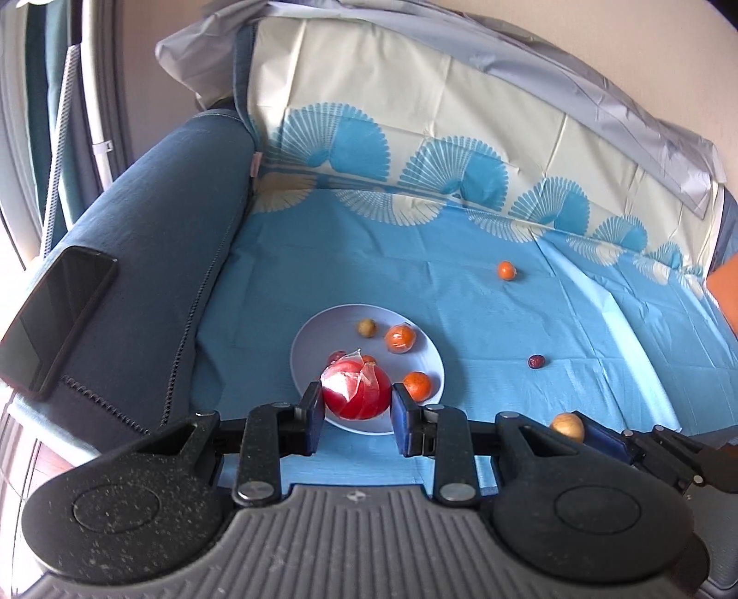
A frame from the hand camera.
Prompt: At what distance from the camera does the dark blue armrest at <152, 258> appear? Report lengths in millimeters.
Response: 329 millimeters from the camera.

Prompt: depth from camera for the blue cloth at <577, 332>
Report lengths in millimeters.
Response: The depth is 572 millimeters.

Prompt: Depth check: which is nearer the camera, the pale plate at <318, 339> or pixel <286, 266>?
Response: Closer: the pale plate at <318, 339>

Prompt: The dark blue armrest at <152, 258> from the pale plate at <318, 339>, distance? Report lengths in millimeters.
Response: The distance is about 233 millimeters.

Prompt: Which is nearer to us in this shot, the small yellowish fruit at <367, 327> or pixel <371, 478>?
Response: Pixel <371, 478> is closer to the camera.

